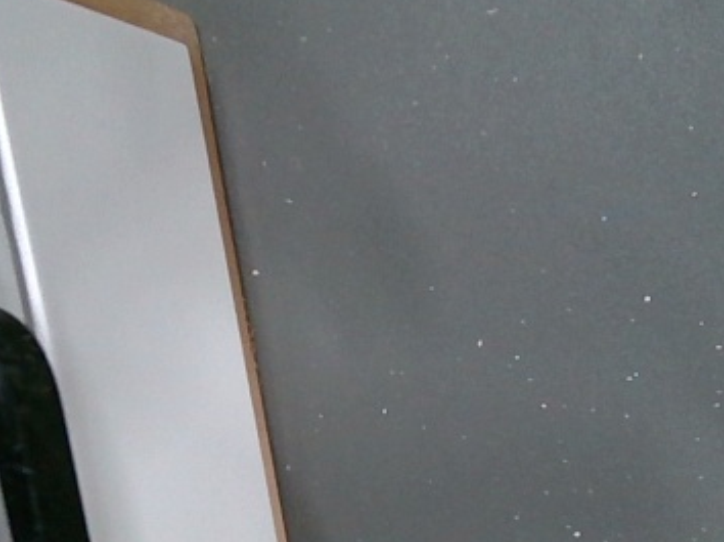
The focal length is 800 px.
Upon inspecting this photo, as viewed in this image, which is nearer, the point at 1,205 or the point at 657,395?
the point at 1,205

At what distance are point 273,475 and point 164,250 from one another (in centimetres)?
10.3

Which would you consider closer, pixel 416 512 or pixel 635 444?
pixel 635 444

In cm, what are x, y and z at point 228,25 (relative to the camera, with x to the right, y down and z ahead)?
(-4.8, -8.7, 28.7)

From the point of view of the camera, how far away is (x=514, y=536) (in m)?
0.27

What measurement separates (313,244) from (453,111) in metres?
0.07

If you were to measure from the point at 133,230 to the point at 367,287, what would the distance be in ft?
0.29

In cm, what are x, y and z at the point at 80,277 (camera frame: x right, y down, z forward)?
(-7.2, 0.2, 19.8)

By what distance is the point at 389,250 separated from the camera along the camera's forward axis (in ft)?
0.91

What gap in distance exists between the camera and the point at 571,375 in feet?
0.86

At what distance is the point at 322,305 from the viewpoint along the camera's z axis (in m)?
0.29

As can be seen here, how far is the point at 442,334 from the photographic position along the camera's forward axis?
0.28m

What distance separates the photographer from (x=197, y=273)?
262mm

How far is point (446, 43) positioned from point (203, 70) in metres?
0.09

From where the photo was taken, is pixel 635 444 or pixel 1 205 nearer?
pixel 1 205

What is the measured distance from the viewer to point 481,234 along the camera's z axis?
0.27 metres

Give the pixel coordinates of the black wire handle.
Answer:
[31, 516]

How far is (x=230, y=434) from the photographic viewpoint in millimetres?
266
